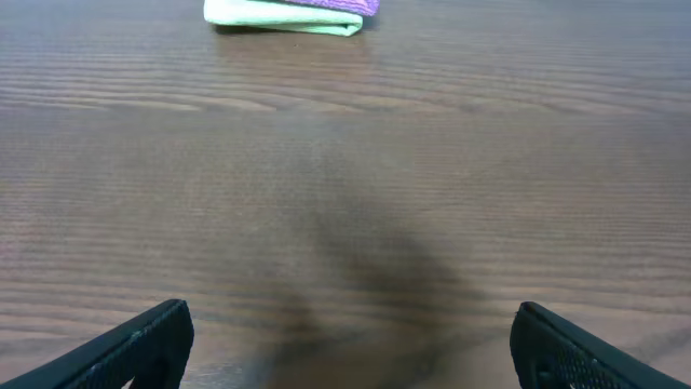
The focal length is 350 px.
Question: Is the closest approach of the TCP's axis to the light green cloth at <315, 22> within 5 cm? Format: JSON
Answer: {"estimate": false}

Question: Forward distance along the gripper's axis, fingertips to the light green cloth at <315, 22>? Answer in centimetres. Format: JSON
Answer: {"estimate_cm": 32.3}

